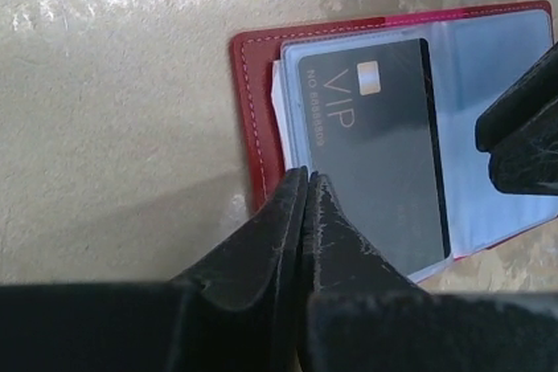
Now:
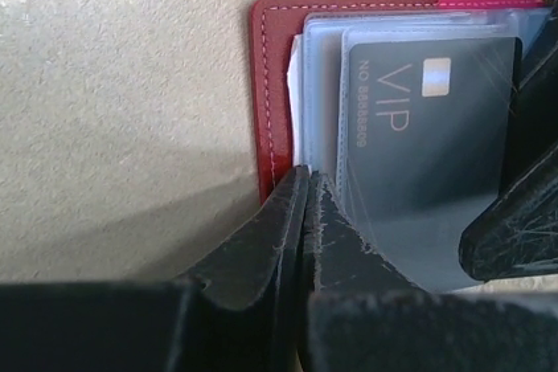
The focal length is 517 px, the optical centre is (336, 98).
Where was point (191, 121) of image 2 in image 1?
[206, 123]
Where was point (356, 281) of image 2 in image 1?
on the gripper
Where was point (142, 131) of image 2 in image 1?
[164, 133]
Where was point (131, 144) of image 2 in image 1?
[156, 145]
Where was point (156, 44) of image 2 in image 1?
[172, 61]
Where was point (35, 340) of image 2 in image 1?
on the gripper
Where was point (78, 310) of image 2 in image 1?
on the gripper
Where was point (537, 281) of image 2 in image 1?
out of view
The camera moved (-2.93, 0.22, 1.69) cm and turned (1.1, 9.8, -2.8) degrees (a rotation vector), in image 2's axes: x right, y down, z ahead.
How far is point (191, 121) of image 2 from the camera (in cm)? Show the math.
Same point in image 1: (206, 123)
Lens distortion: small
With the camera's turn undone = (206, 123) rotated by (-1.1, -9.8, 2.8) degrees = (105, 126)
Disparity in x = 105 − 191 = -86 px
Pixels from centre = 105 − 336 = -231 px
Depth = (focal length × move right − pixels from centre × move ahead) / disparity = (517 × (-2.93) − (-231) × 1.69) / (-86) = (-1514.81 − (-390.39)) / (-86) = -1124.42 / (-86) = 13.1 cm
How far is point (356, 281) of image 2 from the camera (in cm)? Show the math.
Same point in image 1: it moves with the camera, so can't triangulate
Depth by eye ≈ 7.4 cm
